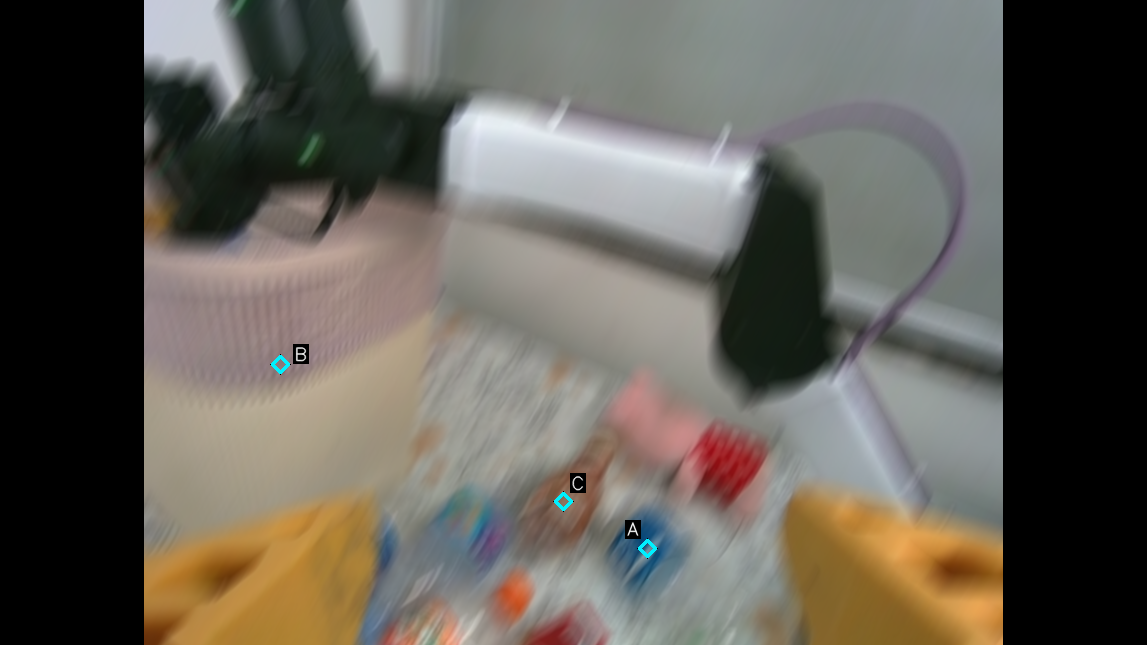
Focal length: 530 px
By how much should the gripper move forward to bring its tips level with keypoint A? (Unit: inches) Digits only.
10.4

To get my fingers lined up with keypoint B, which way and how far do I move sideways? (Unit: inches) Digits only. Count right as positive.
-7.4

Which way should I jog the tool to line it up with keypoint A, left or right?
right

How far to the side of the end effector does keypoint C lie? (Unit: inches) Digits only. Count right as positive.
-0.4

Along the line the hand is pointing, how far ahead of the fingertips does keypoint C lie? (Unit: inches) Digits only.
11.7

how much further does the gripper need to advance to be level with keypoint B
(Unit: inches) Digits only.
8.7

